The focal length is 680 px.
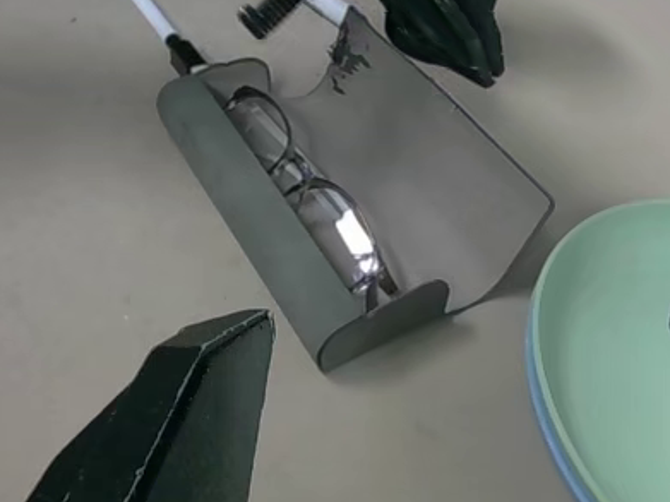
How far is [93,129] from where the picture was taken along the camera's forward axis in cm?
28.7

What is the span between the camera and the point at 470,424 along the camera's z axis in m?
0.219

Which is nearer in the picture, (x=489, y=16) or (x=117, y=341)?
(x=117, y=341)

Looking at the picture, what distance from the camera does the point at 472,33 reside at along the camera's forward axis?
0.279m

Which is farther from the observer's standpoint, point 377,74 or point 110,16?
point 110,16

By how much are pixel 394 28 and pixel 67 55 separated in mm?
149

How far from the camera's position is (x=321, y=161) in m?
0.282

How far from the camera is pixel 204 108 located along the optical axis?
0.271 meters

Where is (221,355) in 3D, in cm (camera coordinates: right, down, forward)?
(-1.3, 1.3, 8.2)

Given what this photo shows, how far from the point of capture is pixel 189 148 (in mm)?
270

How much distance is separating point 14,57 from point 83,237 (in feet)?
0.383

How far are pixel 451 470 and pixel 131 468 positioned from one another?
161 millimetres

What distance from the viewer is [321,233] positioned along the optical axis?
0.258 meters

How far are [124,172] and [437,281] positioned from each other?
5.14 inches

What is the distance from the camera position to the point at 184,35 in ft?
1.072

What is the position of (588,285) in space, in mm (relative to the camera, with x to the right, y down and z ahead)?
(91, 12, 234)

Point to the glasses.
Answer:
[300, 185]
